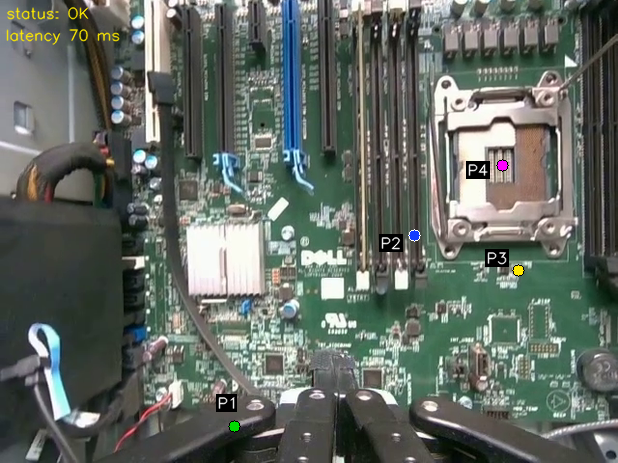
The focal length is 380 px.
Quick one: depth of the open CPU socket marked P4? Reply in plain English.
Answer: It's 20.8 centimetres away.
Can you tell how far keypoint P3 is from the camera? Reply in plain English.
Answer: About 21.0 centimetres.
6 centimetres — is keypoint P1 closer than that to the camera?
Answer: no
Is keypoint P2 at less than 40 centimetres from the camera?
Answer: yes
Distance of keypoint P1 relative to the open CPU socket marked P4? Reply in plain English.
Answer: About 19.2 centimetres, straight-line.
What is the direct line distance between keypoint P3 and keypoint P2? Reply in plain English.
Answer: That's roughly 6.0 centimetres.
